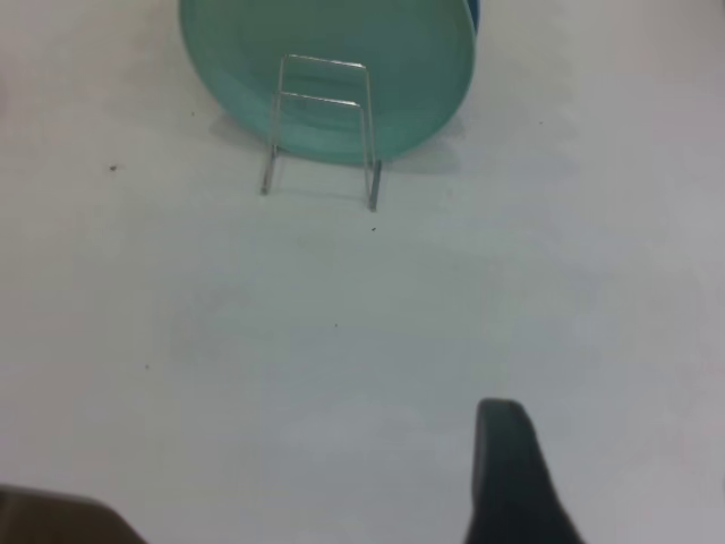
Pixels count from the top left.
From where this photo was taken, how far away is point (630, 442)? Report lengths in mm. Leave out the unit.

444

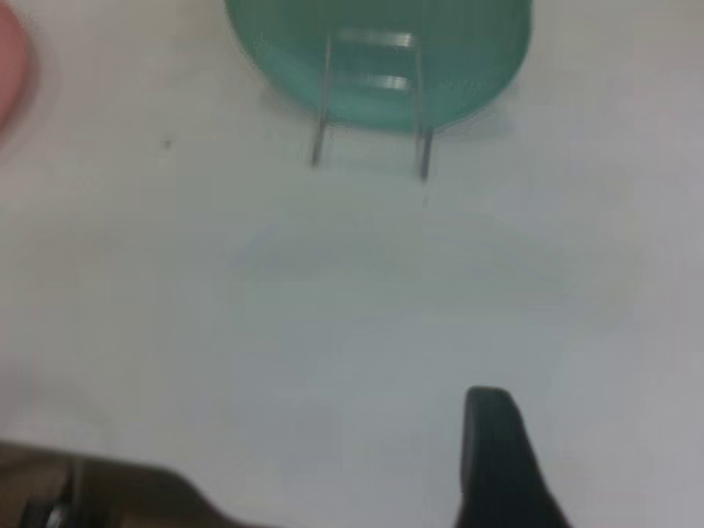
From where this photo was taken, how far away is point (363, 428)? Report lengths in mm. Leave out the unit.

431

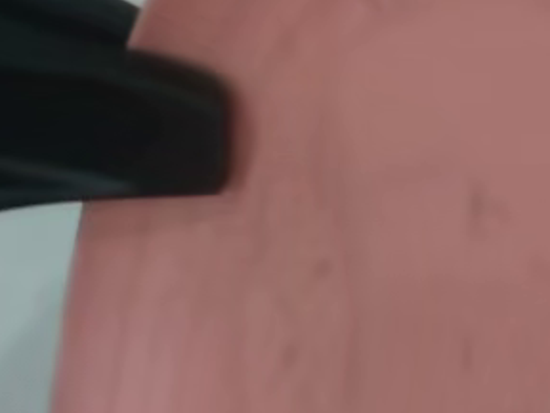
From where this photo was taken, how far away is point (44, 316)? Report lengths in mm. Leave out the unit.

514

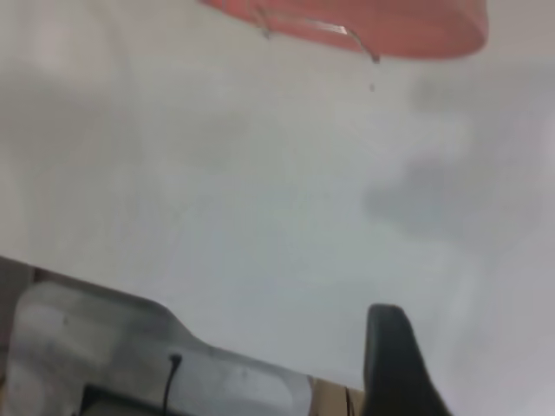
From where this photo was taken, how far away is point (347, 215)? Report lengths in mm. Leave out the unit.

424

